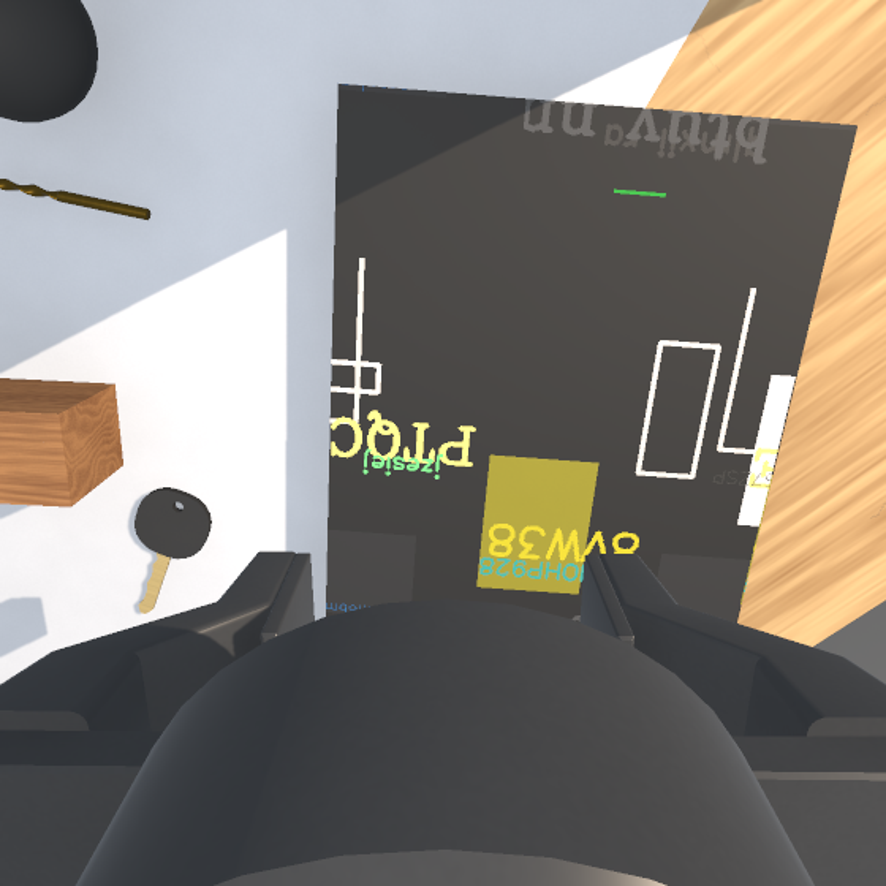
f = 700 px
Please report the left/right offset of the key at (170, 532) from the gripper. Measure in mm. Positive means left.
+104

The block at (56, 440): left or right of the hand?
left

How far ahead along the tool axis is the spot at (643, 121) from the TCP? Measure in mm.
119

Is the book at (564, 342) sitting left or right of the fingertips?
right

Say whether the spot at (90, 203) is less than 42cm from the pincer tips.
Yep.

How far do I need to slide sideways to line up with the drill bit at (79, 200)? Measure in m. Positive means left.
+0.118

